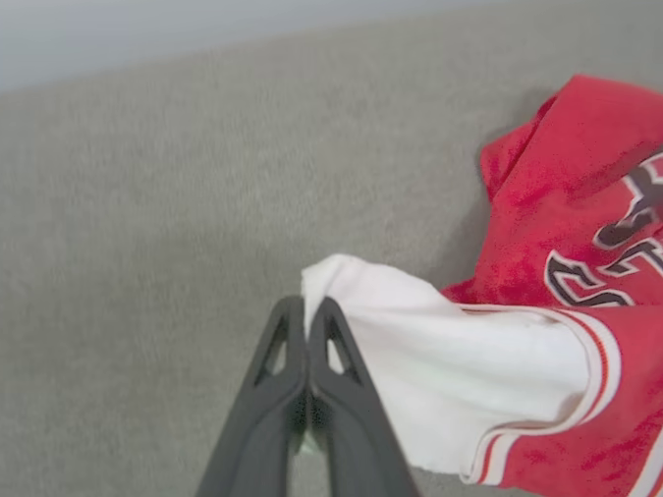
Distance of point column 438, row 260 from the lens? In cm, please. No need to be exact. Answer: 28cm
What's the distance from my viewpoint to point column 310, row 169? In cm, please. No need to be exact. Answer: 30cm
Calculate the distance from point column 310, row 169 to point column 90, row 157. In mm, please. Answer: 140mm
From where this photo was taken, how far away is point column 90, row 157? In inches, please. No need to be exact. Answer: 12in
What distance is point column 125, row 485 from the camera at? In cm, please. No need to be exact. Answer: 23cm
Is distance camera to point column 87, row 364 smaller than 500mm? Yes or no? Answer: Yes
